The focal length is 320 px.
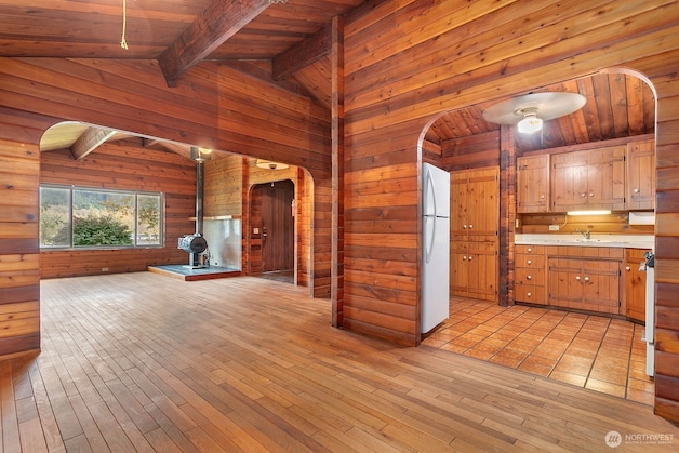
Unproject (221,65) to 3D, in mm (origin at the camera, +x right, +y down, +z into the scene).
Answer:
(-1673, -2275, 4477)

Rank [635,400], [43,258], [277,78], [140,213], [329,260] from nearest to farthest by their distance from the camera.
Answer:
[635,400], [277,78], [329,260], [43,258], [140,213]

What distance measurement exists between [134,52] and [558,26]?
4142 mm

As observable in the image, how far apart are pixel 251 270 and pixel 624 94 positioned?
768cm

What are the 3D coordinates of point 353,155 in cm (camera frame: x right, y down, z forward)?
(16, -84, 375)

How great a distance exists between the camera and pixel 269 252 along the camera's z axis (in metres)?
8.62

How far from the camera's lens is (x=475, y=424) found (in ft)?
6.21

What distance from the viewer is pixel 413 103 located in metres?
3.20

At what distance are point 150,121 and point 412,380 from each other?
398cm

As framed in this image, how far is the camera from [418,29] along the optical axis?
3158 millimetres

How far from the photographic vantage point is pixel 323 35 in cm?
421

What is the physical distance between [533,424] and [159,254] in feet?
30.8

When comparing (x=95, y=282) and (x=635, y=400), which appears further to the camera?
(x=95, y=282)

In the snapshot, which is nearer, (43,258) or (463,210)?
(463,210)

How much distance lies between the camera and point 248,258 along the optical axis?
804 cm

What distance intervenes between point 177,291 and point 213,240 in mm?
3286

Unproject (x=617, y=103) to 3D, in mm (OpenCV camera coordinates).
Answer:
(3628, -1605, 4128)

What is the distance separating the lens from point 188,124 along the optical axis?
4134 mm

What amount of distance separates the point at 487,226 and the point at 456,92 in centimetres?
291

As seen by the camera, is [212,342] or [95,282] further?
[95,282]

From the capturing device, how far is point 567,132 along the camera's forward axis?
4850mm

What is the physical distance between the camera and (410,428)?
185cm

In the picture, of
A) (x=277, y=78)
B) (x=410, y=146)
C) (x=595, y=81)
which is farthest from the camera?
(x=277, y=78)
